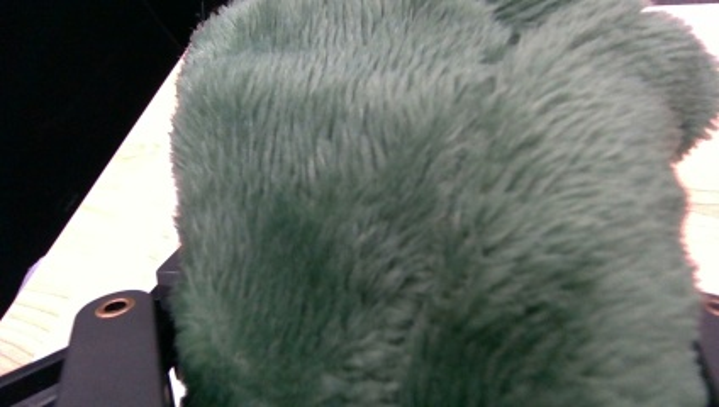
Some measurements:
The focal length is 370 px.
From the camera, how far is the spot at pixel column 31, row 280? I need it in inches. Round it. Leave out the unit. 12
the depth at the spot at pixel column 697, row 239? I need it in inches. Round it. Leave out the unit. 8
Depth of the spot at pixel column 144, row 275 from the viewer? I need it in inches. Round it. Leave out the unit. 11
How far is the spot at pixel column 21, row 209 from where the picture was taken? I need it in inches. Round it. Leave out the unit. 26
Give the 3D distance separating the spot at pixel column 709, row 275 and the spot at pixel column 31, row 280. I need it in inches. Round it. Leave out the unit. 19
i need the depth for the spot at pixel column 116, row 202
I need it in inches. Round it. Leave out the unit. 13
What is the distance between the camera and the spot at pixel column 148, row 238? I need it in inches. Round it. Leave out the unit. 12
